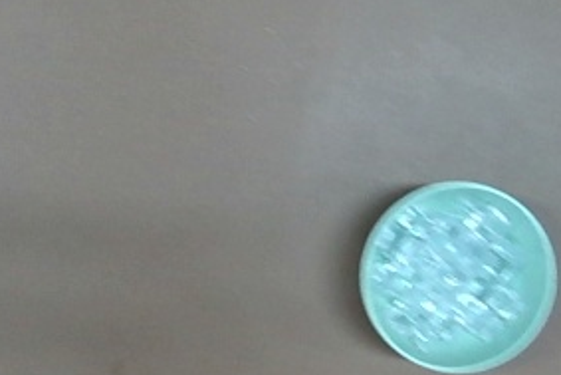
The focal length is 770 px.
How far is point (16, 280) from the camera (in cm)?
59.4
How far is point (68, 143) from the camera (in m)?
0.584
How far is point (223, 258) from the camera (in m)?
0.590
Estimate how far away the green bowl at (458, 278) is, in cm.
54.3
